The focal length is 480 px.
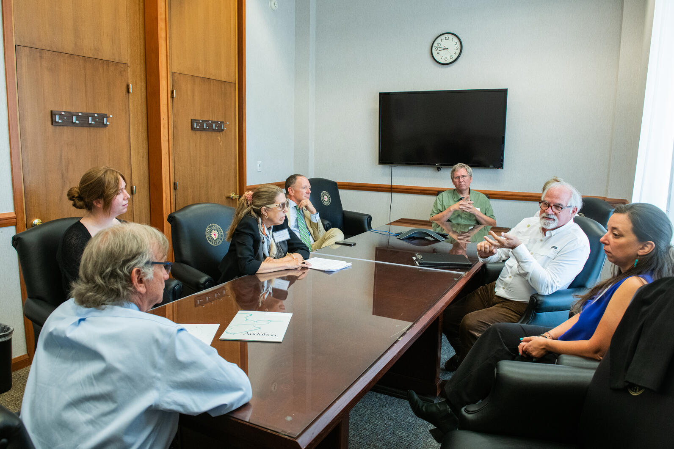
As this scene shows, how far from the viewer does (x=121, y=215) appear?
135 inches

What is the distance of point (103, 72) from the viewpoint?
3.25 metres

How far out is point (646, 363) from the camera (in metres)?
1.15

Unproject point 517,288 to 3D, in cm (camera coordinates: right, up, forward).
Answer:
(98, -35, 261)

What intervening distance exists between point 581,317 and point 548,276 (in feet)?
1.96

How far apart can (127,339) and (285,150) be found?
4.49m

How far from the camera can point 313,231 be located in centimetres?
397

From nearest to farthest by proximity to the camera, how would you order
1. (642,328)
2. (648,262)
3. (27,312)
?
(642,328) → (648,262) → (27,312)

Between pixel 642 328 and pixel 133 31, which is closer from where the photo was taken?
pixel 642 328

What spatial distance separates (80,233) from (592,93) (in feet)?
14.0

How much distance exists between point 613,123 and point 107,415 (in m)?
4.56

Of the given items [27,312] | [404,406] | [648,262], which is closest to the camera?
[648,262]

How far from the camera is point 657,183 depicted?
3053 millimetres

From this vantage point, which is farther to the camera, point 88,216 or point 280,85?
point 280,85

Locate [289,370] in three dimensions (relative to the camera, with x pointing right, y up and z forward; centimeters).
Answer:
(-13, -41, 134)

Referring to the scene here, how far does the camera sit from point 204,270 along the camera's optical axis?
2.79m

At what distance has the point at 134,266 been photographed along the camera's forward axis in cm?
117

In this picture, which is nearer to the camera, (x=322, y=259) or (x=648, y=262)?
(x=648, y=262)

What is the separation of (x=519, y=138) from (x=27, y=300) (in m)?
4.17

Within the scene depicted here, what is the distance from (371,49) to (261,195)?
10.6 feet

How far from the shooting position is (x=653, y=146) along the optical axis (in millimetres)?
3154

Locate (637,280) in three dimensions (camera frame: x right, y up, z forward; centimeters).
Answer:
(100, -19, 161)

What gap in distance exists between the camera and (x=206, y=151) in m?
4.16
